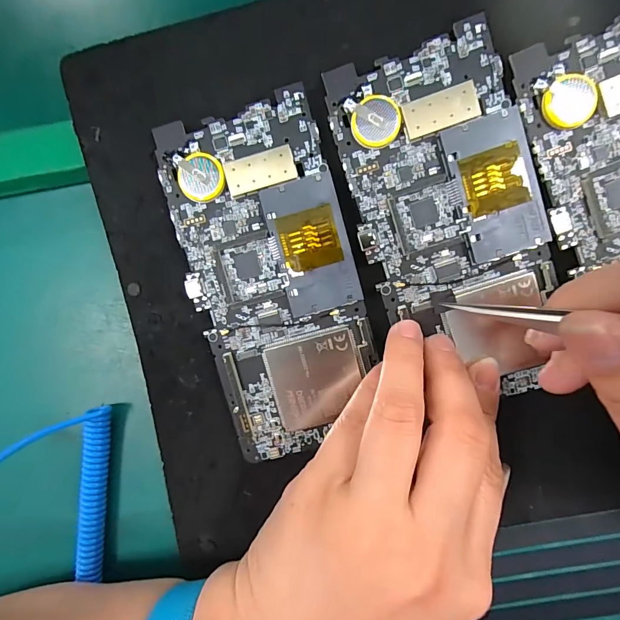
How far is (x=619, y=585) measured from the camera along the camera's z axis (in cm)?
17.7

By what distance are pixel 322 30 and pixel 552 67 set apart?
3.74 inches

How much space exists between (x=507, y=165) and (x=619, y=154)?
45 mm

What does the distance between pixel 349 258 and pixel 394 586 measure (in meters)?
0.118

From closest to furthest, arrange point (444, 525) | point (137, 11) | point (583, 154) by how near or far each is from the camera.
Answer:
1. point (444, 525)
2. point (583, 154)
3. point (137, 11)

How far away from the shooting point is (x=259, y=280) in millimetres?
171

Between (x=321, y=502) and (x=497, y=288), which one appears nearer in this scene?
(x=321, y=502)

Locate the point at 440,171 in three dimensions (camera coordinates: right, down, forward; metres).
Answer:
(0.056, -0.059, 0.162)

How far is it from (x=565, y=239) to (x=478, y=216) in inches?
1.52

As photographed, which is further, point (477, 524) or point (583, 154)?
point (583, 154)

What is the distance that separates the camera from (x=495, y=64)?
0.156 m

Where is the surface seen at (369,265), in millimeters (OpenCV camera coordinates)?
(27, -20, 169)

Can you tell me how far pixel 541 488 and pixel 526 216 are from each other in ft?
0.405

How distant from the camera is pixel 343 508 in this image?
4.88 inches

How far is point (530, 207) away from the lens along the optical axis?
0.158 meters

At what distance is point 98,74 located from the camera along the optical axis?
0.542ft

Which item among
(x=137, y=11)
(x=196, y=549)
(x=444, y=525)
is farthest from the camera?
(x=137, y=11)

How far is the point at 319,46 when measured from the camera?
163mm

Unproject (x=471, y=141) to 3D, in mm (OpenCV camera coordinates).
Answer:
(66, -69, 156)

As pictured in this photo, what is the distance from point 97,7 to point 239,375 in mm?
1407

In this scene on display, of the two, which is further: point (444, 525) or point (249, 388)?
point (249, 388)

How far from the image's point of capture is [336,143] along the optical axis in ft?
0.536

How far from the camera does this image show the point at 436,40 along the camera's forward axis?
0.155 metres
